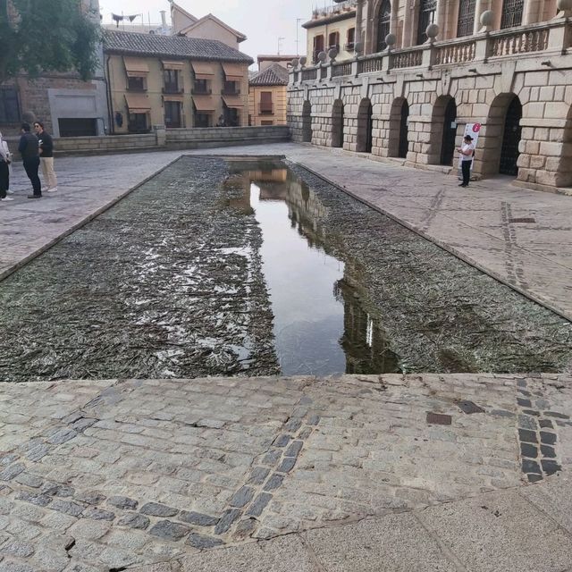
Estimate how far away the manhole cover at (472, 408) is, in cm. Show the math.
Edges: (456, 403), (484, 412)
Real size ≈ 23.3 cm
Size in pixels = √((484 − 456)² + (412 − 403)²) = 29 px
Focal length ≈ 540 px
Depth = focal length × real size ÷ size in pixels = 540 × 23.3 ÷ 29 = 433.9 cm
